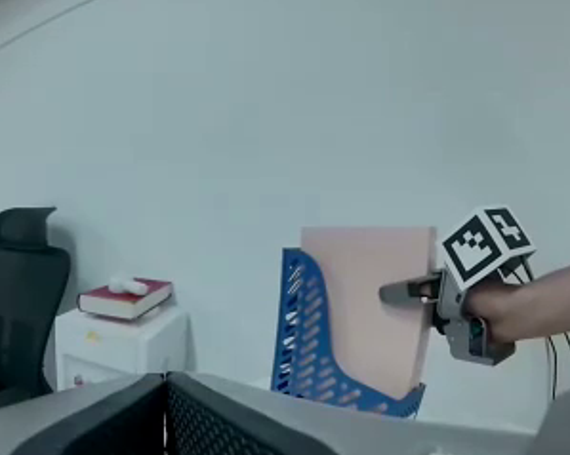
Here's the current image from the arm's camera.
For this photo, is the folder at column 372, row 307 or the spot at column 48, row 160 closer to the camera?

The folder at column 372, row 307.

